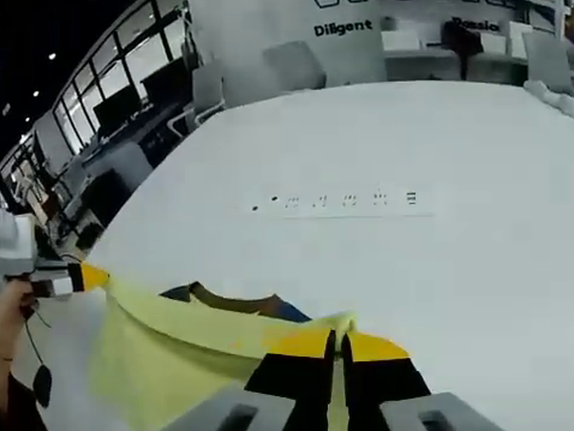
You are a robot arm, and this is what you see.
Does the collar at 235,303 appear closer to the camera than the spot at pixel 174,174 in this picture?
yes

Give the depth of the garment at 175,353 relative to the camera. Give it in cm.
22.2 cm

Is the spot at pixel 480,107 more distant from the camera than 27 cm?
yes

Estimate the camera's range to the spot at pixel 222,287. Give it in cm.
29.5 cm

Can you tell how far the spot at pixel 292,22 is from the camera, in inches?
73.1 in

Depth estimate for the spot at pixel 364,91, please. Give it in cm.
66.7 cm

